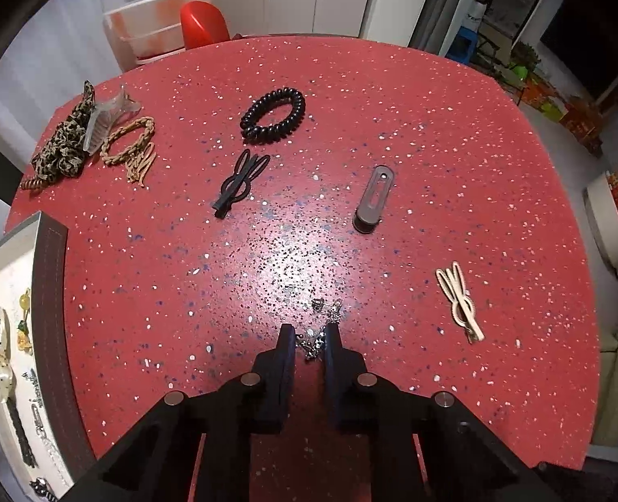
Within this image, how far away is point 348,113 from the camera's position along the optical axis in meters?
0.19

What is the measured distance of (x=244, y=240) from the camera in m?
0.15

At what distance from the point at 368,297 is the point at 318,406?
6.8 centimetres

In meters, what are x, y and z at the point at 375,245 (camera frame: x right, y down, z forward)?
(0.041, -0.004, 0.151)

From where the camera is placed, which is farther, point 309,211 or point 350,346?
point 309,211

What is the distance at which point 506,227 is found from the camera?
0.550 ft

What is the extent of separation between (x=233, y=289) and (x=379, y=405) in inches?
3.97

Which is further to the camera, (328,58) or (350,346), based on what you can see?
(328,58)

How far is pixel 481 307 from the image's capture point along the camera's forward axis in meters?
0.14

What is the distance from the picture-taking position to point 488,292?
0.482 ft

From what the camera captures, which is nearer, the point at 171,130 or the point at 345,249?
the point at 345,249

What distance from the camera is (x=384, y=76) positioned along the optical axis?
0.22 meters

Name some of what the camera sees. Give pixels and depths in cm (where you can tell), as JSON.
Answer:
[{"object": "sparkly metal clip", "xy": [319, 334]}, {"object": "speckled red table", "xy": [429, 131], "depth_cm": 19.3}, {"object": "tray", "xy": [48, 314]}]

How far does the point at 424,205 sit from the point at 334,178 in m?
0.07

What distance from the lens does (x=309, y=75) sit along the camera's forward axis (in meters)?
0.21

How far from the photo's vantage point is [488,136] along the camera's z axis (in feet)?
0.68

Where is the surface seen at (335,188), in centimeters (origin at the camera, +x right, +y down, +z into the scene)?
(1.7, -4.1, 16.2)

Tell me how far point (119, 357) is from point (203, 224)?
105mm
